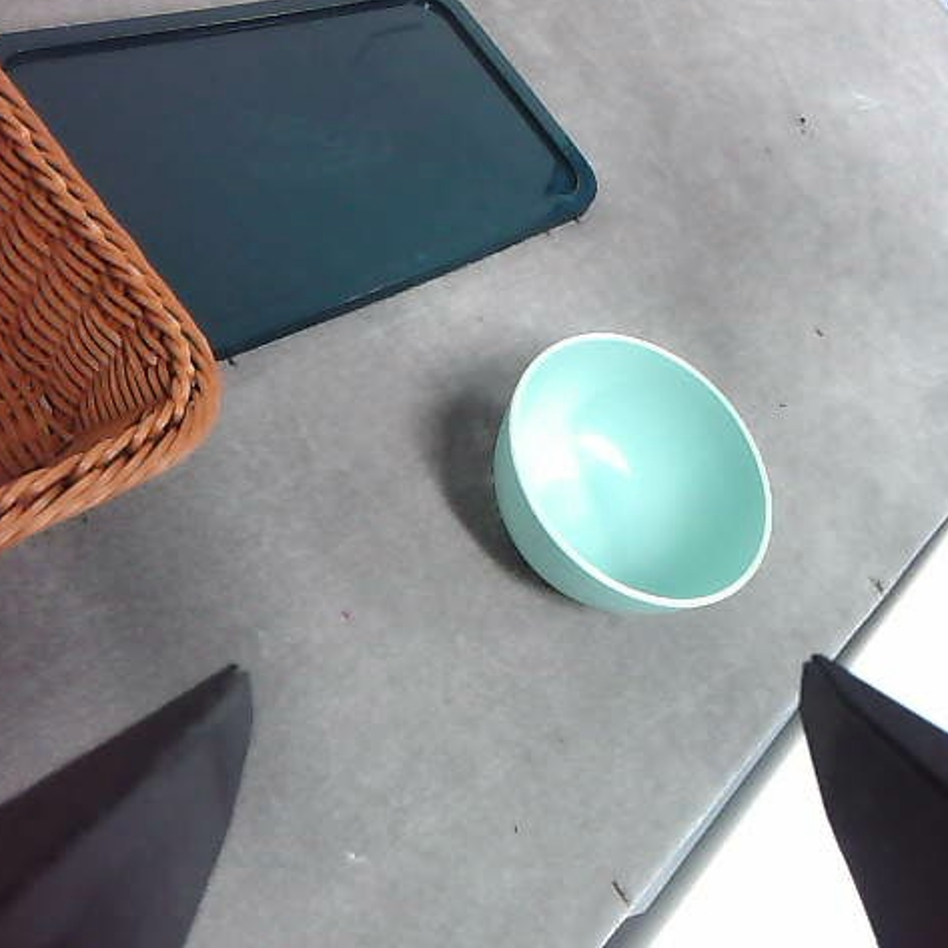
What side-to-side motion aligns the claw with the tray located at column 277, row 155? [metres]
Left: 0.115 m
Would the gripper have to move left or right to meet the bowl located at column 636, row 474?
Right
How far does the hand need to go straight ahead to be even with the bowl? [metres]
0.284 m
What's the forward offset of the tray from the fingertips along the tool axis? [metres]
0.329 m
